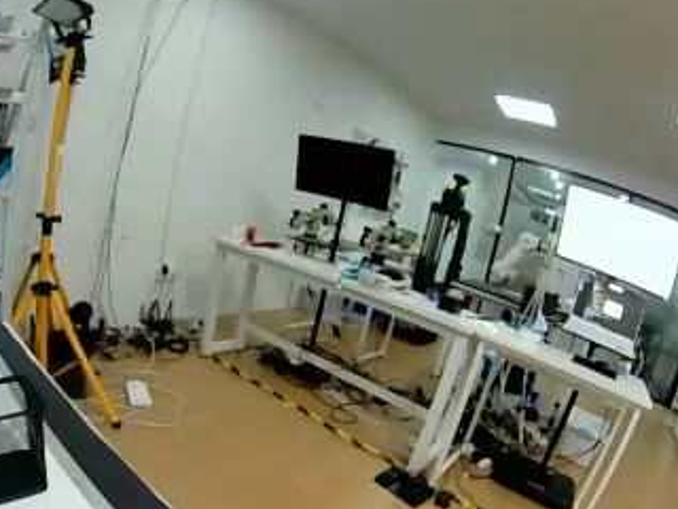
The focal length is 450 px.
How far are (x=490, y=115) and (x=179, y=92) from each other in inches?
150.65

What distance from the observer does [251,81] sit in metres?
3.23

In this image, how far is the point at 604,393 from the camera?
139.8cm

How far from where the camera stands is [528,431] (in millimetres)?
2416

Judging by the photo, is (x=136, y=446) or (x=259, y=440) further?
(x=259, y=440)

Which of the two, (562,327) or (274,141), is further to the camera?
(274,141)

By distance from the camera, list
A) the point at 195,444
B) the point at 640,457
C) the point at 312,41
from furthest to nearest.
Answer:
the point at 312,41
the point at 640,457
the point at 195,444

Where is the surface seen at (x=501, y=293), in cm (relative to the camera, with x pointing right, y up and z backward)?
(114.5, -23.4, -300.9)

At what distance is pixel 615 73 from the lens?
9.610ft

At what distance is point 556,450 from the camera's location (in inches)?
92.62

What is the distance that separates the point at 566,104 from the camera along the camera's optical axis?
4.00m

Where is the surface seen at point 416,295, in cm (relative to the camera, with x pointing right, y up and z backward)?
(36.7, -18.7, -209.7)

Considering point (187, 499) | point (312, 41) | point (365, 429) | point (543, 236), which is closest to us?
point (187, 499)

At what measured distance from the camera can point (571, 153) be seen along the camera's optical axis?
5.21 metres

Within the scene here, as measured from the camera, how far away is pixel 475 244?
5.86 meters

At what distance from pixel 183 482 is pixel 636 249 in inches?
85.10

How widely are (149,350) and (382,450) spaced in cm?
150.6

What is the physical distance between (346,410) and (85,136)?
7.173 ft

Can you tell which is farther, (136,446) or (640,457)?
(640,457)

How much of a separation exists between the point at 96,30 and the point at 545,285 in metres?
2.88

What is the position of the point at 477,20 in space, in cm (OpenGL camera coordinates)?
(109.0, 184.5, -300.3)

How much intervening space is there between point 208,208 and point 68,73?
5.630 feet

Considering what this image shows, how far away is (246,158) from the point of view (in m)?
3.36
